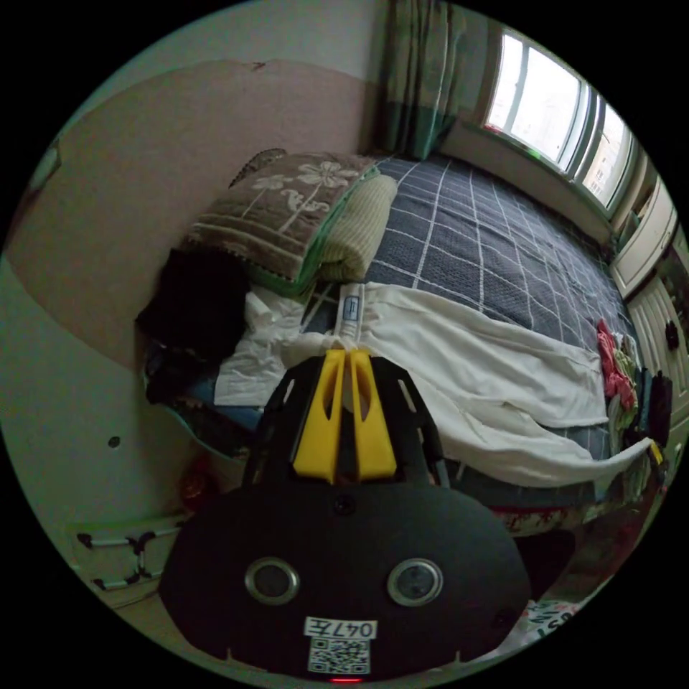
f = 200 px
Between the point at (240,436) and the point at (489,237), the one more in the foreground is the point at (240,436).
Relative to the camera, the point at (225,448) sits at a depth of 32.3 cm.
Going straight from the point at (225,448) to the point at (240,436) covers 5.4 cm.
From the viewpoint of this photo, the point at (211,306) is 33.5 cm away.
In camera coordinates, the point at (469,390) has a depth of 34.7 cm.
